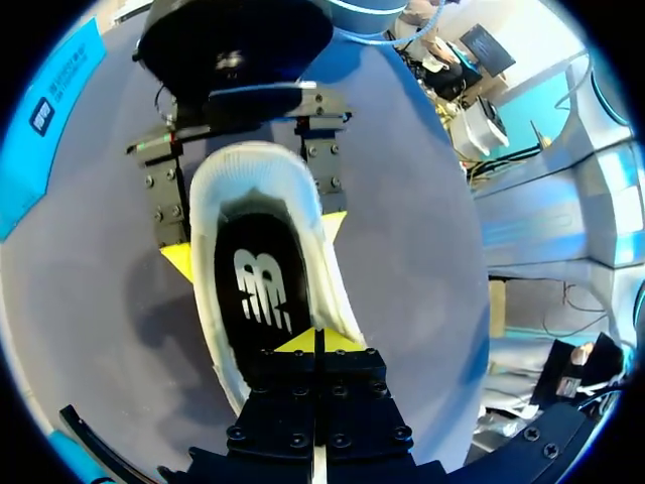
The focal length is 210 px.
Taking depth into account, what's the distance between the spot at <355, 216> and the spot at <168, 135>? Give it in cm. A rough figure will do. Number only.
17

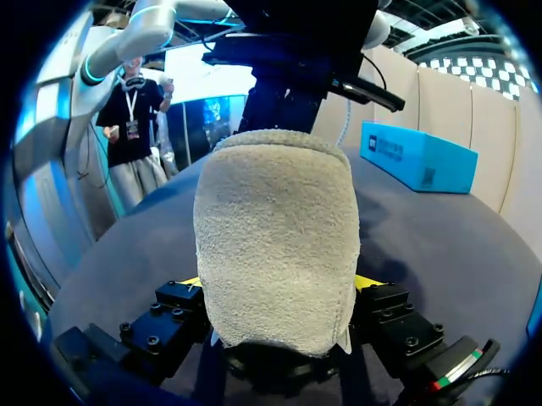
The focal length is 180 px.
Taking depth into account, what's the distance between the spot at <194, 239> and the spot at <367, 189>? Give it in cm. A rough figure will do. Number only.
33

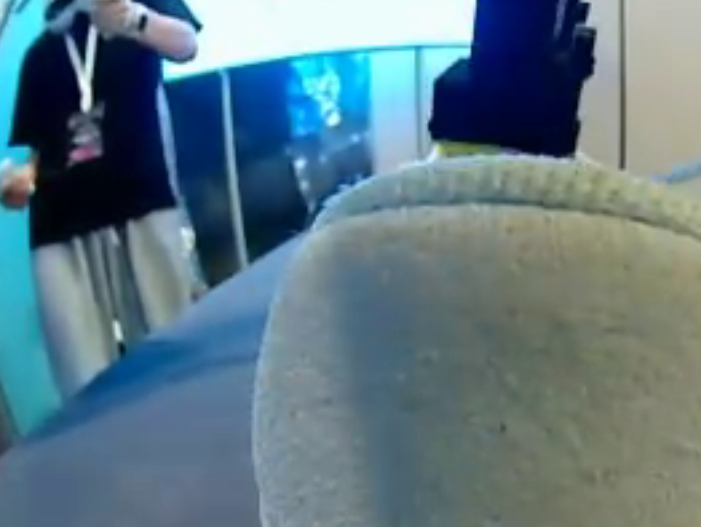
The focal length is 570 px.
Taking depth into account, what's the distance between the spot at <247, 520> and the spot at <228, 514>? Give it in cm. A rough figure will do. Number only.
1

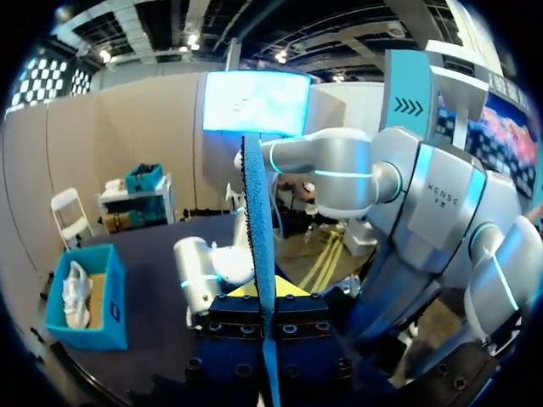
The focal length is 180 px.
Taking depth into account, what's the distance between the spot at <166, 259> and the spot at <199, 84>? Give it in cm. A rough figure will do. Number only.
191

